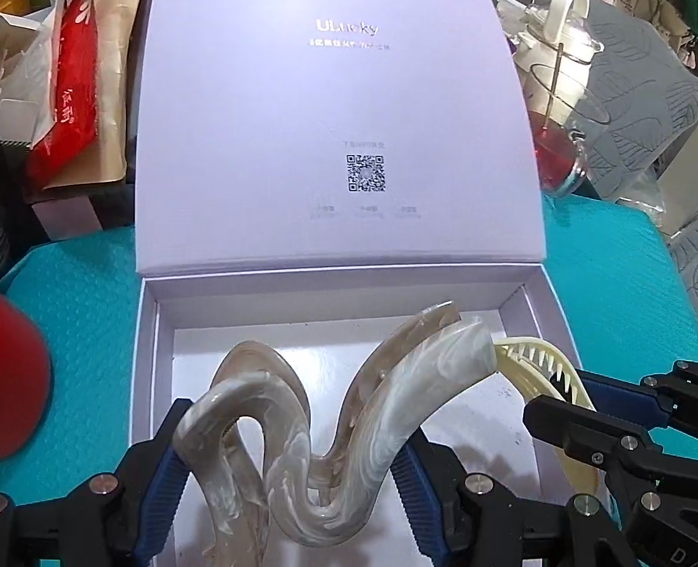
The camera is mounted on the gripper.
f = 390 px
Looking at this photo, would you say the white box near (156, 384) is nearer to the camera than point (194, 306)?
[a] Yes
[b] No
a
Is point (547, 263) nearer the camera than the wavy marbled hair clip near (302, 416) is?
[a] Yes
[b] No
b
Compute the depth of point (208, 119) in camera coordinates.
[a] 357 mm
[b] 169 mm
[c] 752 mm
b
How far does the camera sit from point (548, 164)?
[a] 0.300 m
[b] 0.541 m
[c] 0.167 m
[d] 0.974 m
a
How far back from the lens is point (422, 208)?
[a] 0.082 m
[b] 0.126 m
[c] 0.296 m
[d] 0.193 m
d
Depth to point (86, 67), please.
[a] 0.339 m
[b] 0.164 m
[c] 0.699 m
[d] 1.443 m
b
